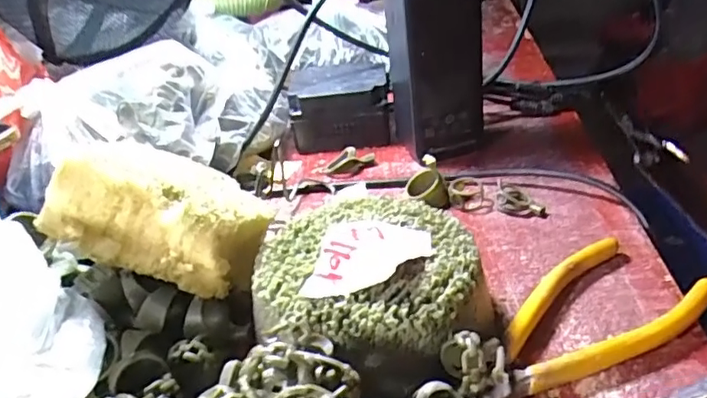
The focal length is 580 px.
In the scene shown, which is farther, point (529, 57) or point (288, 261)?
point (529, 57)

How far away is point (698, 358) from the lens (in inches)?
9.63

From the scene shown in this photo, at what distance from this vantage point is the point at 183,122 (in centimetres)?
37.3

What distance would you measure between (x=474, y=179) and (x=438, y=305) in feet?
0.569

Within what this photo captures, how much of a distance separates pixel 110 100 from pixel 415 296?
24.3 cm

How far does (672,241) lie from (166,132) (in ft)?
2.349

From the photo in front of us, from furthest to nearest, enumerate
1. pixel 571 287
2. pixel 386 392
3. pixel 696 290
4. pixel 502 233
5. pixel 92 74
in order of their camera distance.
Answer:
pixel 92 74 > pixel 502 233 > pixel 571 287 > pixel 696 290 > pixel 386 392

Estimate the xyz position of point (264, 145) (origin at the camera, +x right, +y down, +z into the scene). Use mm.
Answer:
(-68, -41, 442)

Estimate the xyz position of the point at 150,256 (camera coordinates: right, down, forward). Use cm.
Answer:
(-9.2, 2.6, 26.2)

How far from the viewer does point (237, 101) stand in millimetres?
426

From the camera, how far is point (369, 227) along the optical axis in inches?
10.42

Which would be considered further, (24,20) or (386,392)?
(24,20)

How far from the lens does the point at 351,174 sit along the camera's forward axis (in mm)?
424

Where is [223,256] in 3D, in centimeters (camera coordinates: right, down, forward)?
(-5.9, 2.6, 26.5)

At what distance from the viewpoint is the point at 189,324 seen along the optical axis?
0.904 feet

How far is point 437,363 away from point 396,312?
29 millimetres

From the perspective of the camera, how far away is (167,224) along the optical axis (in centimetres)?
26.3

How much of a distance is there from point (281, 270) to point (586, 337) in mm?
140

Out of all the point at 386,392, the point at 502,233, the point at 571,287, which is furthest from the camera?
the point at 502,233

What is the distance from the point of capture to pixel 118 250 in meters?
0.260

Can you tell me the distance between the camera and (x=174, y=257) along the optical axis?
10.26 inches

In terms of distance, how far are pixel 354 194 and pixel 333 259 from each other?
5.75 inches

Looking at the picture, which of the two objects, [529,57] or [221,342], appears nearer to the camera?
[221,342]
